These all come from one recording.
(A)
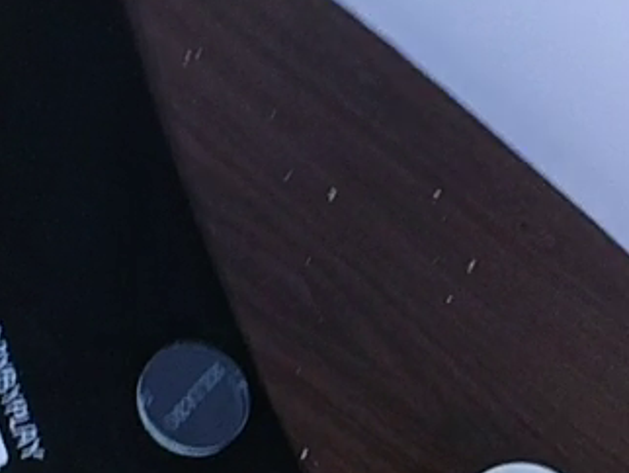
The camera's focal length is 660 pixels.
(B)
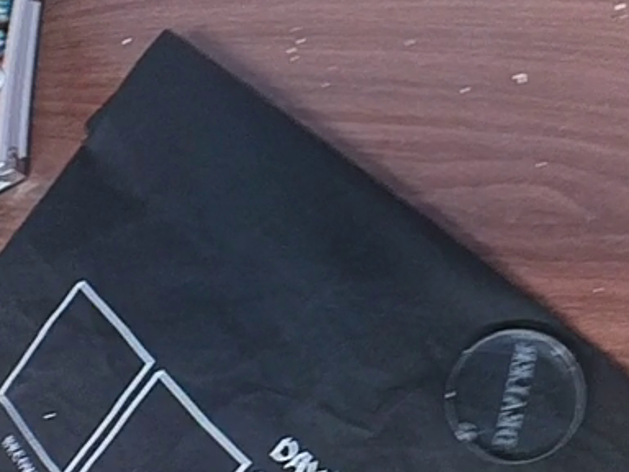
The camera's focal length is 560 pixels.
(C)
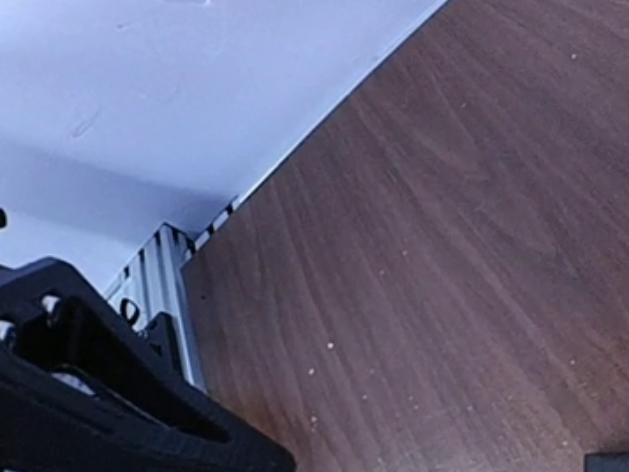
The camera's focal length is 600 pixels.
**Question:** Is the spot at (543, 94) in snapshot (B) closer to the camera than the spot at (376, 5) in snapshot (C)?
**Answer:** yes

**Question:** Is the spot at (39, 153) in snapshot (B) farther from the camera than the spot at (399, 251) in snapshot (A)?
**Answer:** no

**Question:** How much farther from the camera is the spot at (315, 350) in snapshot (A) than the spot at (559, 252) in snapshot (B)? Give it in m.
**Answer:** 0.142m

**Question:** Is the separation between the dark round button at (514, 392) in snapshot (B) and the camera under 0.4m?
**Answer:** yes

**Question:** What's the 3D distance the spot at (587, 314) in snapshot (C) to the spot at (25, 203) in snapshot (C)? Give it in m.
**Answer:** approx. 0.526m

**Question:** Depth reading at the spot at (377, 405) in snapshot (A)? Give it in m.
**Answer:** approx. 0.389m

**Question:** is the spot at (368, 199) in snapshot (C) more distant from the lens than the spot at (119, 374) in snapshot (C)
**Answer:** yes

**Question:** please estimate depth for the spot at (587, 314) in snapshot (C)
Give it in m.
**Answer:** approx. 0.282m

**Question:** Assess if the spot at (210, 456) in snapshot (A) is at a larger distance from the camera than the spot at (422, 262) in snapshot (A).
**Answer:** no

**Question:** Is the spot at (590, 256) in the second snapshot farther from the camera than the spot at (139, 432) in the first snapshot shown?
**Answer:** no

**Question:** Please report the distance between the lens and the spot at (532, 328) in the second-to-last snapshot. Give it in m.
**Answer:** approx. 0.237m

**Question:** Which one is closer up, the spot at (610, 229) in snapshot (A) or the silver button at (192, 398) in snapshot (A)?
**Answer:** the silver button at (192, 398) in snapshot (A)

